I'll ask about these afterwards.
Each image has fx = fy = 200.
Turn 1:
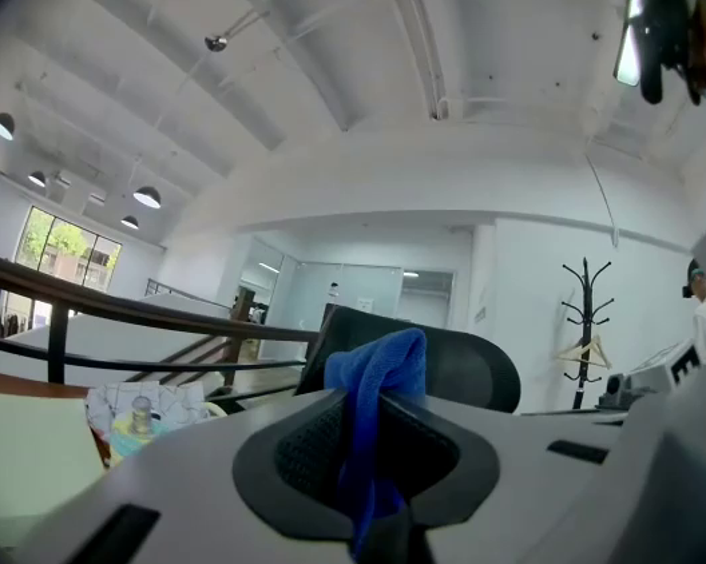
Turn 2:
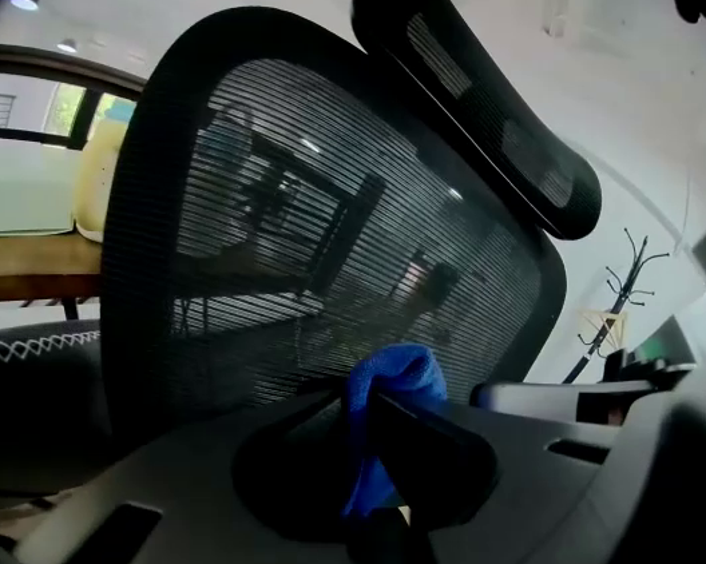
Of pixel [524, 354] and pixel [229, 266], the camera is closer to pixel [229, 266].
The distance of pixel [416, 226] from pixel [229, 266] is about 0.137m.
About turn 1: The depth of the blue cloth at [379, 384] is 0.089m.
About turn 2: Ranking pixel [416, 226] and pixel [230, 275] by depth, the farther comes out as pixel [416, 226].
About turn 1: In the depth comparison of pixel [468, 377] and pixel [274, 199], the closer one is pixel [468, 377].
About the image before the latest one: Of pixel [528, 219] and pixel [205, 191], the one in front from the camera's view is pixel [528, 219].
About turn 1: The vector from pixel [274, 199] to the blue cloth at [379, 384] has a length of 2.869m.
